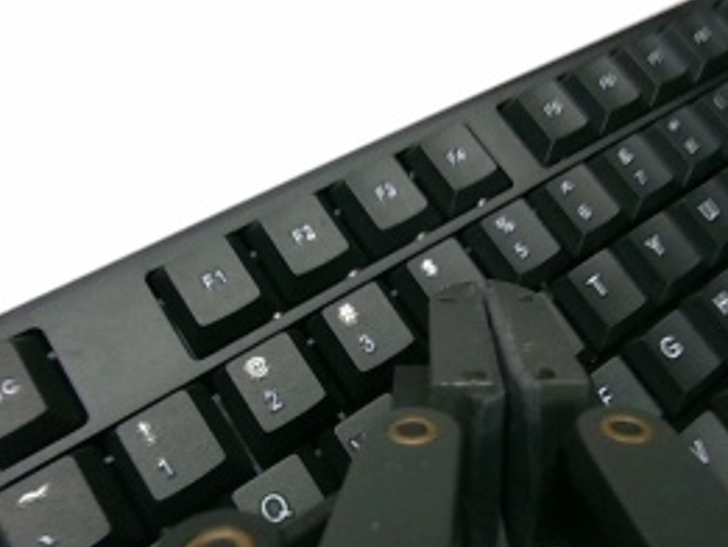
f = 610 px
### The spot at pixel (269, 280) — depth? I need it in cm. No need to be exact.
I'd estimate 12 centimetres.

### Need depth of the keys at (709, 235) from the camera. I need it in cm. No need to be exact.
Close to 13 centimetres.

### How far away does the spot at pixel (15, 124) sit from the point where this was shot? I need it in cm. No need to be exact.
Roughly 15 centimetres from the viewpoint.

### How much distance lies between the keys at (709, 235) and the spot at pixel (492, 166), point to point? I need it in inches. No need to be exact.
My estimate is 2 inches.

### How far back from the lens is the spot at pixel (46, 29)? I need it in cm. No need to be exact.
About 16 centimetres from the camera.

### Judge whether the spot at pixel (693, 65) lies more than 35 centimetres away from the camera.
no

